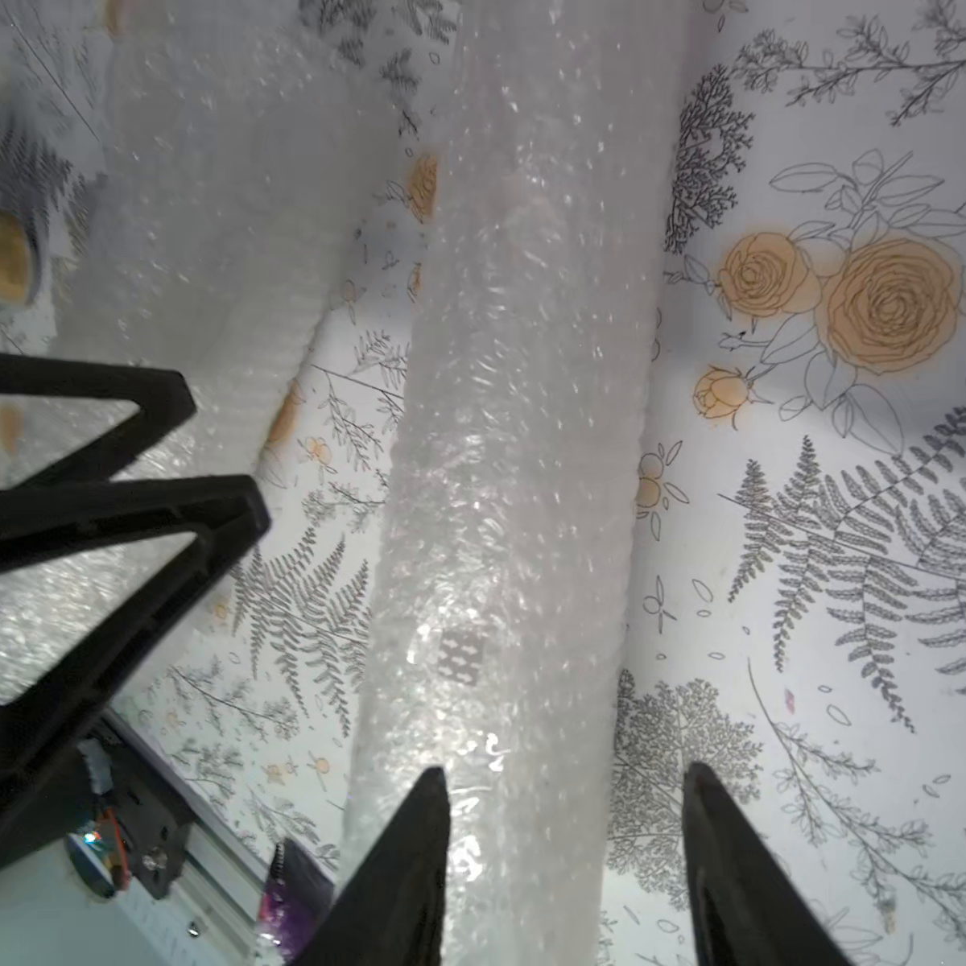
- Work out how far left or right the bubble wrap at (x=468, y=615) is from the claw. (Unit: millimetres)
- 25 millimetres to the left.
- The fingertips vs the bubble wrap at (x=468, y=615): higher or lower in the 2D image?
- Lower.
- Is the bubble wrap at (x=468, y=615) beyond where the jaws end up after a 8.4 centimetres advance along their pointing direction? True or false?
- False.
